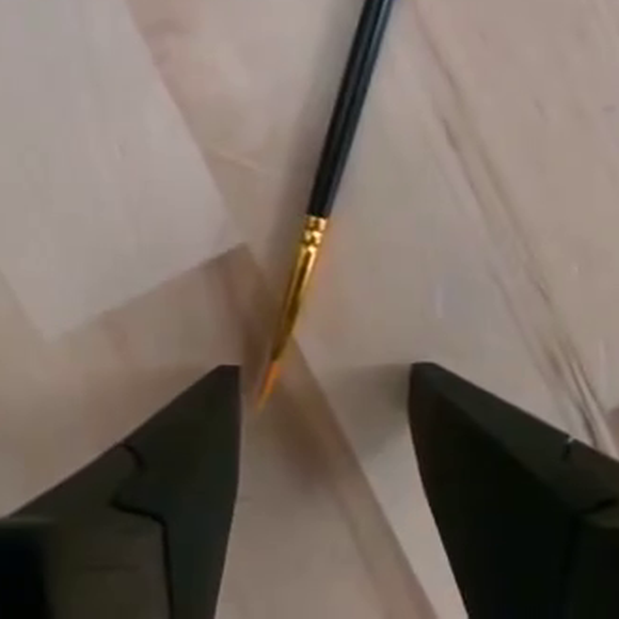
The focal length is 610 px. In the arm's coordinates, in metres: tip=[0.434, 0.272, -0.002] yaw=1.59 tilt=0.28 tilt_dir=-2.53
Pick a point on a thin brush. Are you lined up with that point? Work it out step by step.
Thin brush: pixel (347, 102)
Going straight down, the gripper lands at: (333, 384)
Error right in the picture ≈ 0.002 m
Error up in the picture ≈ 0.048 m
Picture right, in the arm's axes = (cos(yaw), sin(yaw)) = (cos(1.59), sin(1.59)) = (-0.019, 1.000)
Picture up, in the arm's axes = (-sin(yaw), cos(yaw)) = (-1.000, -0.019)
Move = error right * picture right + error up * picture up = 0.002 * (-0.019, 1.000) + 0.048 * (-1.000, -0.019) = (-0.048, 0.001) m
Target = tip + move = (0.434, 0.272) + (-0.048, 0.001) = (0.386, 0.273) m
Distance to move = sqrt((-0.048)^2 + 0.001^2) = 0.048 m
Lined up (within 0.02 m)? 0.048 >= 0.02, so no
